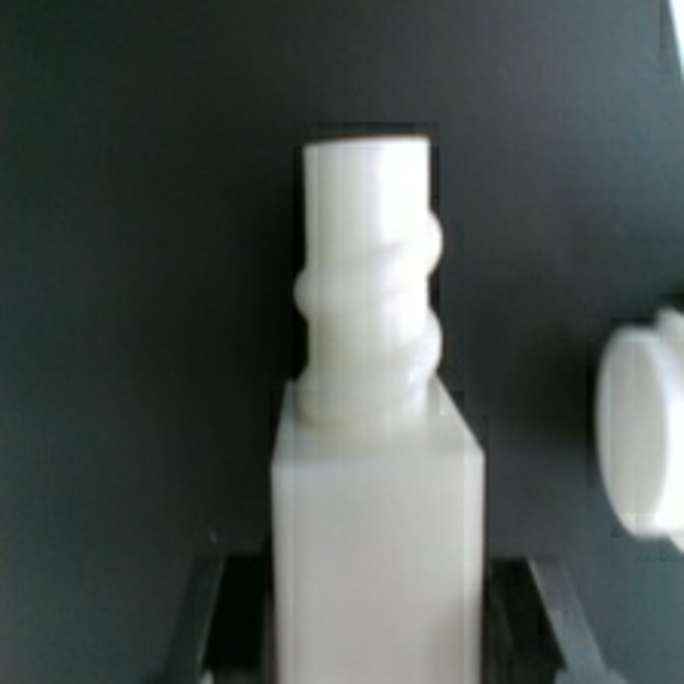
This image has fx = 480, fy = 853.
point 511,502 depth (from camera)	10.5 cm
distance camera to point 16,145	9.3 cm
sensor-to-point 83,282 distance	9.6 cm
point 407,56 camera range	9.6 cm
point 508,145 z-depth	9.8 cm
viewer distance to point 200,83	9.4 cm
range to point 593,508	10.6 cm
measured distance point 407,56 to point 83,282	6.9 cm
